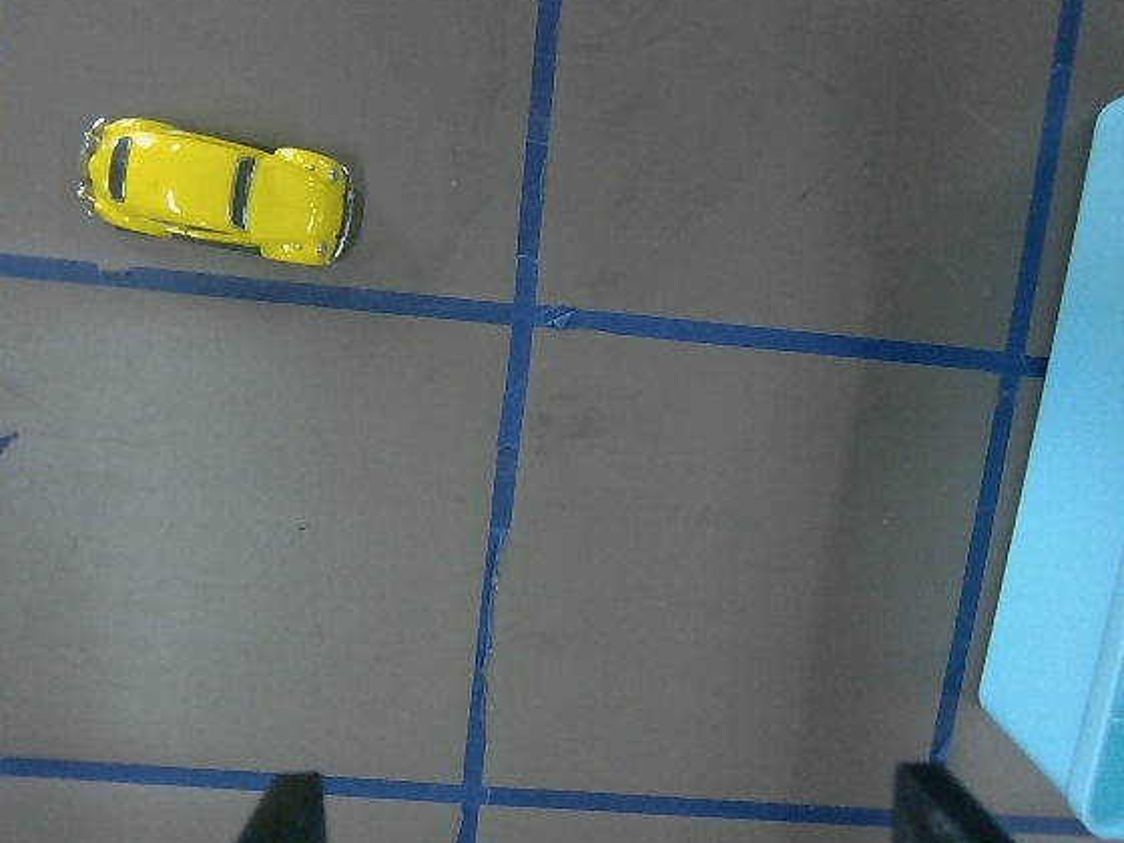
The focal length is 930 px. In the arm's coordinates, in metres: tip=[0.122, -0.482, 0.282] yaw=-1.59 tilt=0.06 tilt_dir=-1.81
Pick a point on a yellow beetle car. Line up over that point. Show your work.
Yellow beetle car: pixel (157, 179)
Going straight down, the gripper lands at: (526, 509)
Offset right in the picture ≈ -0.150 m
Offset up in the picture ≈ 0.148 m
Picture right, in the arm's axes = (cos(yaw), sin(yaw)) = (cos(-1.59), sin(-1.59)) = (-0.019, -1.000)
Picture up, in the arm's axes = (-sin(yaw), cos(yaw)) = (1.000, -0.019)
Move = offset right × picture right + offset up × picture up = -0.150 × (-0.019, -1.000) + 0.148 × (1.000, -0.019) = (0.151, 0.147) m
Target = tip + move = (0.122, -0.482) + (0.151, 0.147) = (0.273, -0.335) m
Distance to move = √(0.151² + 0.147²) = 0.211 m
Lined up to begin with (within 0.02 m)? 0.211 ≥ 0.02, so no
